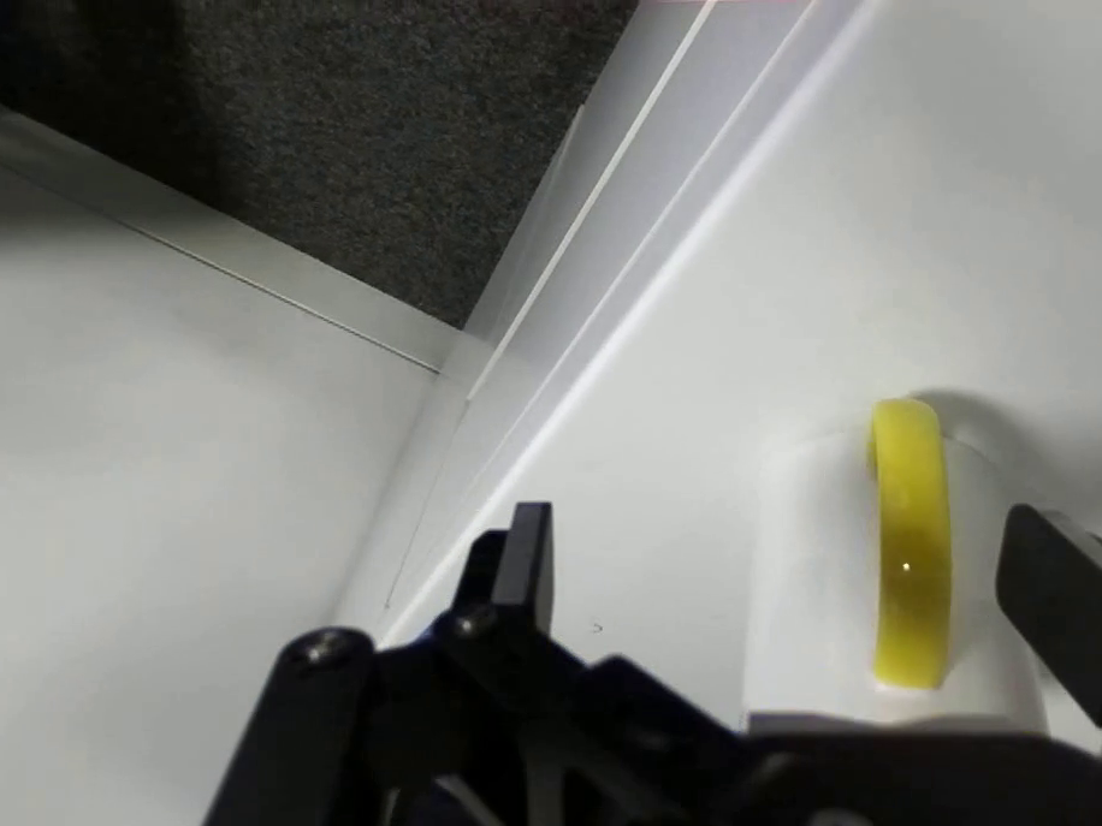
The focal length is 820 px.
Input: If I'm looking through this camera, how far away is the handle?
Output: 18 centimetres
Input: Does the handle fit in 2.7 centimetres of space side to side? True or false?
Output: True
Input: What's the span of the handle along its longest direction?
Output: 7 centimetres
